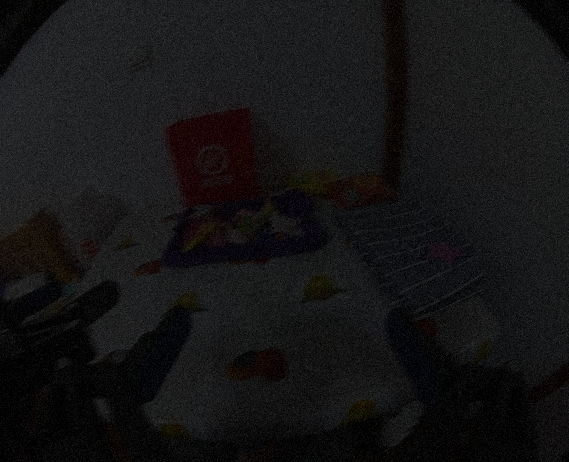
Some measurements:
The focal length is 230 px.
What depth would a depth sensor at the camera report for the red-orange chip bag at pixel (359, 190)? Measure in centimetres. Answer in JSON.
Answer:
{"answer_cm": 60.4}
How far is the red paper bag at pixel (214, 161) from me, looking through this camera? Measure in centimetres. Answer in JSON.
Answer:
{"answer_cm": 57.9}
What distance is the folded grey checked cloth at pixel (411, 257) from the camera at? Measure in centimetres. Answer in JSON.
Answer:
{"answer_cm": 38.7}
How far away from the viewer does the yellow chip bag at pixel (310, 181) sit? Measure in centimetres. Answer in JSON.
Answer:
{"answer_cm": 67.6}
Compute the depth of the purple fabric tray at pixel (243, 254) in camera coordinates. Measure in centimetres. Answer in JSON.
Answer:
{"answer_cm": 45.4}
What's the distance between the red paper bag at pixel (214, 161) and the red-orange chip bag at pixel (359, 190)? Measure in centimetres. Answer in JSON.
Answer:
{"answer_cm": 40.3}
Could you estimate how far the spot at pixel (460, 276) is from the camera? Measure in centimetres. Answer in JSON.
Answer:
{"answer_cm": 32.9}
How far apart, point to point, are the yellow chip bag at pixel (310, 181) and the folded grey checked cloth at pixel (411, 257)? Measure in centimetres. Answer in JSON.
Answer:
{"answer_cm": 38.6}
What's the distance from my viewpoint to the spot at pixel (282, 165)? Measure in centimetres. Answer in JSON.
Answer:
{"answer_cm": 73.9}
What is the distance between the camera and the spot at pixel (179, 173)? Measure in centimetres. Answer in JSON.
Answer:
{"answer_cm": 58.3}
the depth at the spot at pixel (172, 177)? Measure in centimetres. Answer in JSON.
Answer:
{"answer_cm": 69.7}
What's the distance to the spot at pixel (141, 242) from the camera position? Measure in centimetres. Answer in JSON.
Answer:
{"answer_cm": 54.3}
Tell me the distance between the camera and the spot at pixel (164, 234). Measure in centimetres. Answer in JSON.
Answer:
{"answer_cm": 56.8}
